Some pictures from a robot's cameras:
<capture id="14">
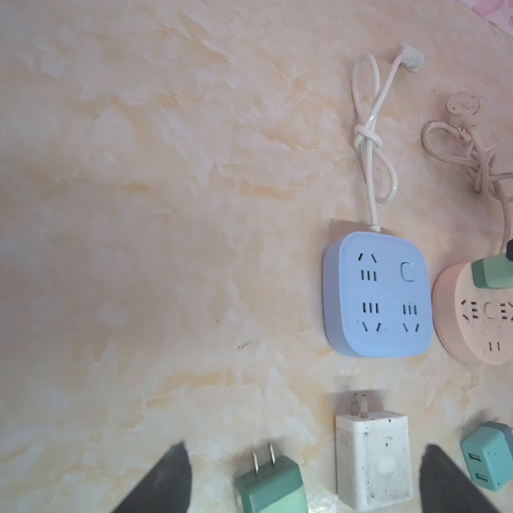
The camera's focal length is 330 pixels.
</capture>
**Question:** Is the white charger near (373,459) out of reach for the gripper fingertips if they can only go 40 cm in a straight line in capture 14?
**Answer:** no

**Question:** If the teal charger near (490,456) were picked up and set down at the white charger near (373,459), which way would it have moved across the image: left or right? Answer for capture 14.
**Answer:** left

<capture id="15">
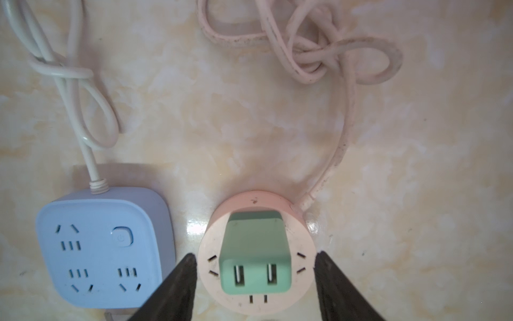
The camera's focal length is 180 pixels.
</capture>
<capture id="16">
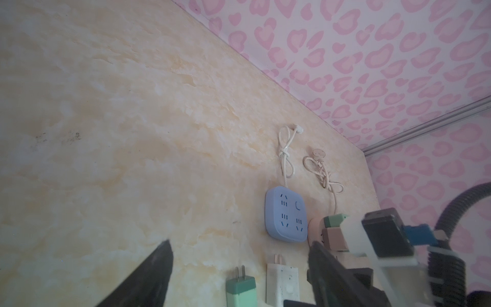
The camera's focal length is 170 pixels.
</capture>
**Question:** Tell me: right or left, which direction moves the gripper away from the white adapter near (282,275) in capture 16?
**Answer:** left

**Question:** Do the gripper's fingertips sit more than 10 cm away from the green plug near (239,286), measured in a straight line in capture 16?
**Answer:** yes

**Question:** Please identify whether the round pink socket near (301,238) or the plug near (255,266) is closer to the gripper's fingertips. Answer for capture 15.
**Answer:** plug

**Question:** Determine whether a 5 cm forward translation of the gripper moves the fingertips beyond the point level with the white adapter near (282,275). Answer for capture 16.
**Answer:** no

